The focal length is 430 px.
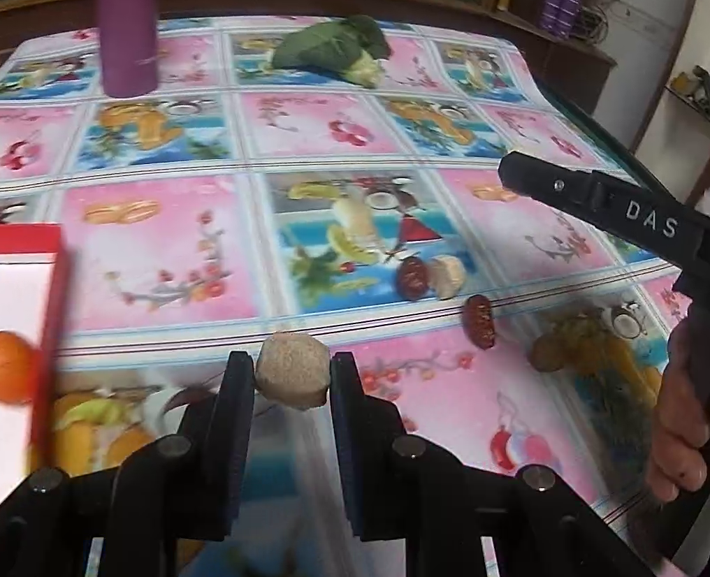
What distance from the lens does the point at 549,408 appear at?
0.679 ft

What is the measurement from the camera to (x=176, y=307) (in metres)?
0.20

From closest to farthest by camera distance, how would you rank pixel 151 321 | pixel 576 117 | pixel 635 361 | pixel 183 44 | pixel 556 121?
pixel 151 321 → pixel 635 361 → pixel 183 44 → pixel 556 121 → pixel 576 117

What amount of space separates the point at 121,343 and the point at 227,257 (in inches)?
3.07

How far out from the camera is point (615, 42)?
50.04 inches

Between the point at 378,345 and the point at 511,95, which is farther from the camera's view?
the point at 511,95

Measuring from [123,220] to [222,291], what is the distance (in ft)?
0.28

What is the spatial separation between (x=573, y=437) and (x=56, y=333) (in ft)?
0.86

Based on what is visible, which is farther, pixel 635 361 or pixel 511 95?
pixel 511 95

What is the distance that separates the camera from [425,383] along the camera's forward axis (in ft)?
0.67

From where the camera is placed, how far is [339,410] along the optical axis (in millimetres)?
94

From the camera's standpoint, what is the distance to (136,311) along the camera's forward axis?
19.5cm

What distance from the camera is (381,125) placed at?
375 mm

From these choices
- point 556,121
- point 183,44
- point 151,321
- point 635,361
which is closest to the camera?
point 151,321

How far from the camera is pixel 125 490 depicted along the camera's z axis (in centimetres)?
6.0

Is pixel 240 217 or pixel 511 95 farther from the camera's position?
pixel 511 95

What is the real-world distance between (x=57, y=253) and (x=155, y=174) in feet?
0.38

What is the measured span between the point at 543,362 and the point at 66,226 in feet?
0.94

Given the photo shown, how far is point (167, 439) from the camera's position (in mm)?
75

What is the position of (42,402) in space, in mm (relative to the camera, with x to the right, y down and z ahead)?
(-124, 50, 137)

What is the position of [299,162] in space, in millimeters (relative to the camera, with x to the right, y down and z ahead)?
(-40, -93, 306)

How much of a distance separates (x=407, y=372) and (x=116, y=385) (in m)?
0.14

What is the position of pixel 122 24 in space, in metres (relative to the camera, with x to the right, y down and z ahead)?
(-0.199, -0.234, 0.287)
